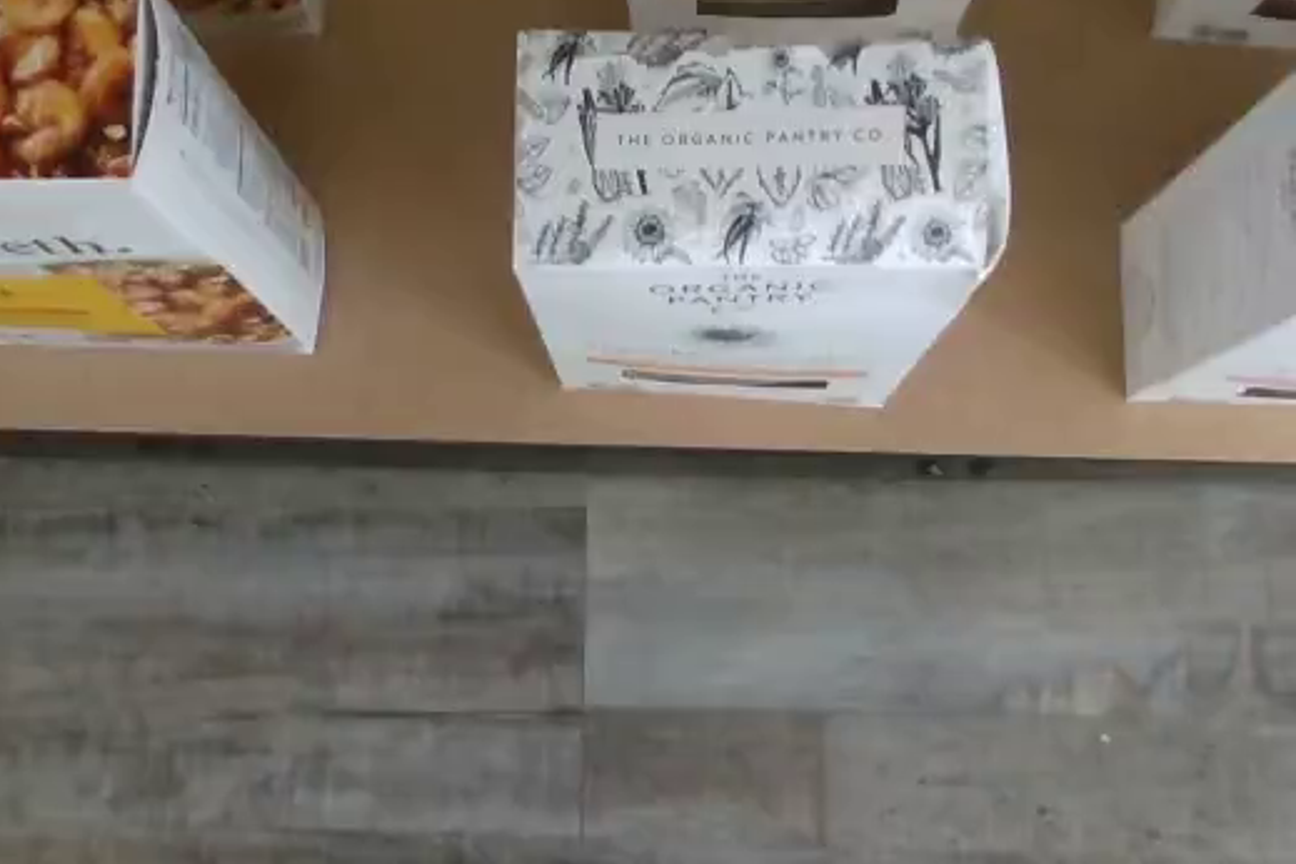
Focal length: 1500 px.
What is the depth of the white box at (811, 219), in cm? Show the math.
Real span ≈ 12.1 cm
Edge pixels: (517, 206), (1004, 229)
Span in pixels = √((1004 − 517)² + (229 − 206)²) = 488 px
Distance = focal length × real span / span in pixels = 1500 × 12.1 / 488 = 37.2 cm
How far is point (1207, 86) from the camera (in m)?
0.555
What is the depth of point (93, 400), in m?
0.582
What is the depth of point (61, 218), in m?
0.408
